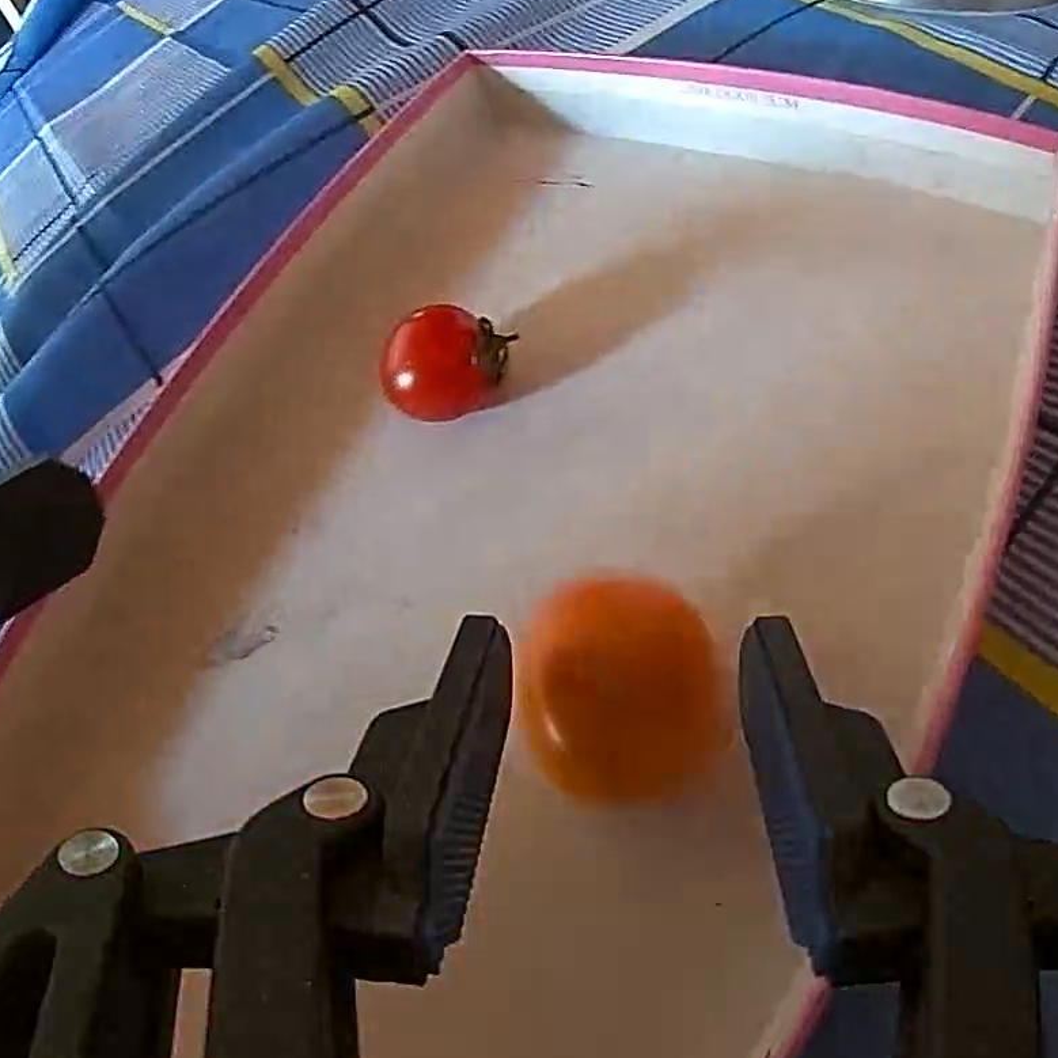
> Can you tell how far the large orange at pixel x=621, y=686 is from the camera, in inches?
5 inches.
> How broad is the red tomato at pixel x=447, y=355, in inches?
1 inch.
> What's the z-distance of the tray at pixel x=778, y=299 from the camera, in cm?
20 centimeters.
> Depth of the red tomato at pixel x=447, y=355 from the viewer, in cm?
19 centimeters.
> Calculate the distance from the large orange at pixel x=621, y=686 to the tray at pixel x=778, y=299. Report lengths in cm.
11 centimeters.
